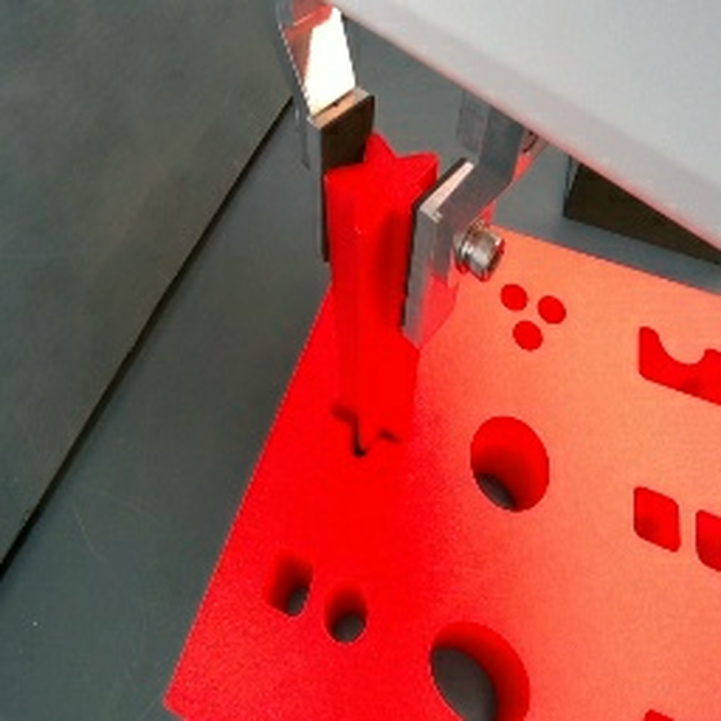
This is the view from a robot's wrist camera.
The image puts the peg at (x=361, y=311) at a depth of 137mm.
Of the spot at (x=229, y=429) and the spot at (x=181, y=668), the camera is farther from the spot at (x=229, y=429).
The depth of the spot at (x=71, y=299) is 260mm.
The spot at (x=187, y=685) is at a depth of 163mm.
